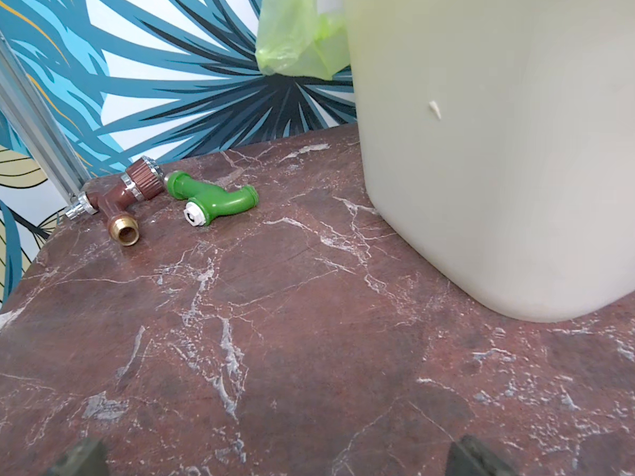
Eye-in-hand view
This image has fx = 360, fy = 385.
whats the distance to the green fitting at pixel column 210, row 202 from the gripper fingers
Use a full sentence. The distance from the fingertips to the green fitting at pixel column 210, row 202 is 25.4 centimetres.
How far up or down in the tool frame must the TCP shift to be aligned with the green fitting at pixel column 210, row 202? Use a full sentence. The gripper's vertical error to the green fitting at pixel column 210, row 202, expressed in its own frame, is 2.3 centimetres down.
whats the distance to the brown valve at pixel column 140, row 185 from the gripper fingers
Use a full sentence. The distance from the fingertips to the brown valve at pixel column 140, row 185 is 32.7 centimetres.
